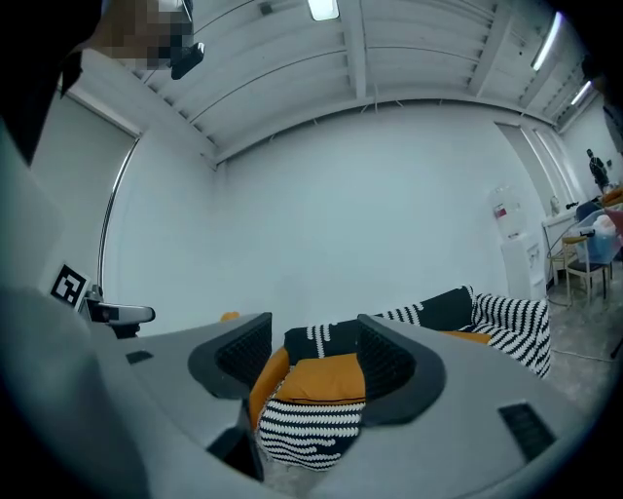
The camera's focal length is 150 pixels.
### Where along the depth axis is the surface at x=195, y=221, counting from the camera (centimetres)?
122.2 centimetres

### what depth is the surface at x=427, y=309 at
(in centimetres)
83.6 centimetres

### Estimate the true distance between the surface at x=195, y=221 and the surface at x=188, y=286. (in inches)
24.7 inches

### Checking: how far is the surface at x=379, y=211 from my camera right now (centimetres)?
110.5 centimetres

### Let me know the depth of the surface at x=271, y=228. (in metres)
1.322 metres

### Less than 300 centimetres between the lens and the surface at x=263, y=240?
yes

